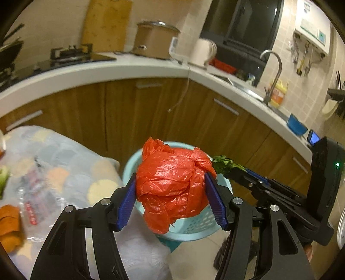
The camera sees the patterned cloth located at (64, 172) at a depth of 166 millimeters.
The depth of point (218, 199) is 79 millimeters.
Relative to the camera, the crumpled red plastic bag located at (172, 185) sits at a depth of 101 millimeters.
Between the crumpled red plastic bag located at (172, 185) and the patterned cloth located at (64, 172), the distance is 194 millimeters.
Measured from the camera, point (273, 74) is 720 millimeters away.
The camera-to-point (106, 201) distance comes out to 71 millimeters.
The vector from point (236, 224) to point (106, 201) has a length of 78 millimeters.
